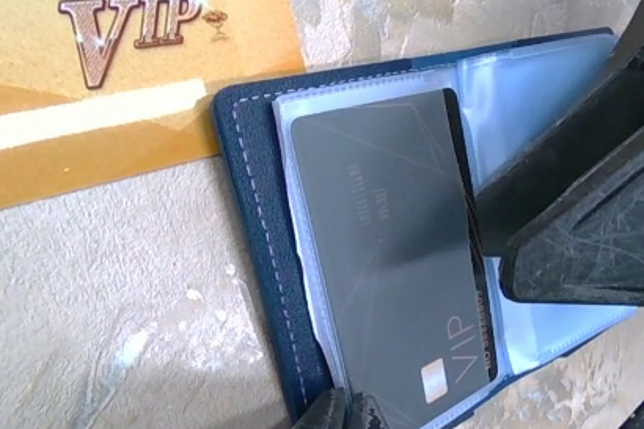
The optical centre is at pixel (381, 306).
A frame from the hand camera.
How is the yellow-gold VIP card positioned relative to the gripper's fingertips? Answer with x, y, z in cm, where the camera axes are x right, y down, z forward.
[-5.0, -6.8, -4.1]
